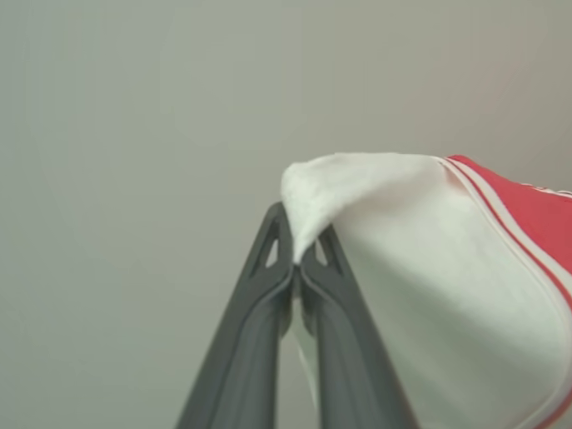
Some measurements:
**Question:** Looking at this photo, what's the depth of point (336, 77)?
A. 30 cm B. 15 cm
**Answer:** A

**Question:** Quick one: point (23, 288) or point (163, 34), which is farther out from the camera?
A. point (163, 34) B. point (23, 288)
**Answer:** B

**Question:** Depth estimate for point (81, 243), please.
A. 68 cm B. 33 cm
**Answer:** B

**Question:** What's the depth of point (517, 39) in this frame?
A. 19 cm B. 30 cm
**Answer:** B

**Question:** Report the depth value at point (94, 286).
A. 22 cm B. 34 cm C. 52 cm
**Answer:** B

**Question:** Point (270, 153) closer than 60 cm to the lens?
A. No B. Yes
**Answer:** B

